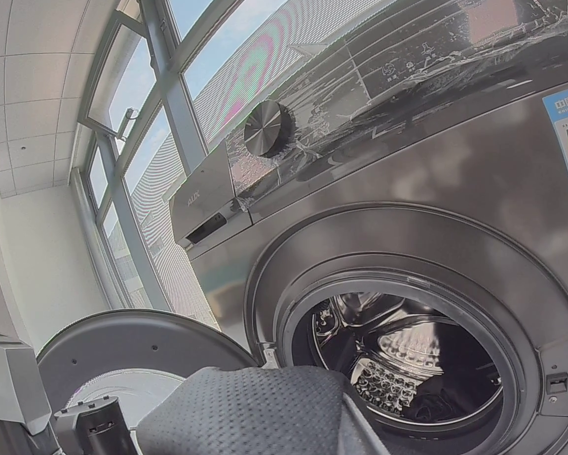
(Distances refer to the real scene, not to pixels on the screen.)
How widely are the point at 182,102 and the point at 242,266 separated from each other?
1.597 meters

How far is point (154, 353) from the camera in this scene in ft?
1.052

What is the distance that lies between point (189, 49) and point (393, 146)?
179.5cm

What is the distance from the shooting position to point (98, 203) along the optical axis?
3.158 meters

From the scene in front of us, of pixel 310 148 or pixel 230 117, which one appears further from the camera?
pixel 230 117

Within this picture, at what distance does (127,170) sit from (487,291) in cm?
293.6

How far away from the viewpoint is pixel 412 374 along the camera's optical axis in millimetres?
485

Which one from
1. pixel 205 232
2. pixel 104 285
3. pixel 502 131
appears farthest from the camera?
pixel 104 285

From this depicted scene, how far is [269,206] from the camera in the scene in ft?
0.956

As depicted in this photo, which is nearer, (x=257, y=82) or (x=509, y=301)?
(x=509, y=301)

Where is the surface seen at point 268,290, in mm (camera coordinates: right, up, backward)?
(-22, -86, -347)

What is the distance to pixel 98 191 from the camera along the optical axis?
10.131ft

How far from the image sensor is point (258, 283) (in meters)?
0.354

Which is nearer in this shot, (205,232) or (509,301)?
(509,301)

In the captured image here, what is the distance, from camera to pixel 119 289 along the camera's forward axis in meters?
3.186

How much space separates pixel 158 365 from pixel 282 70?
1.260 m

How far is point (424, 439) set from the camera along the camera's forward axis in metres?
0.282

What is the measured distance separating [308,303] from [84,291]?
3.801m

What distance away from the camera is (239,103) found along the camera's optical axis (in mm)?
1350

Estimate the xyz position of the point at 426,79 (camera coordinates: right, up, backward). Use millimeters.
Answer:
(99, 110, -157)

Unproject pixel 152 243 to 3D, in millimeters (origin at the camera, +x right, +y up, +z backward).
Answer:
(-1280, -132, -2372)

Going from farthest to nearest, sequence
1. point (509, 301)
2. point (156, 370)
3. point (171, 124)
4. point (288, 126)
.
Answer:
point (171, 124)
point (156, 370)
point (288, 126)
point (509, 301)

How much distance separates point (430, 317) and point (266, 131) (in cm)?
49.7
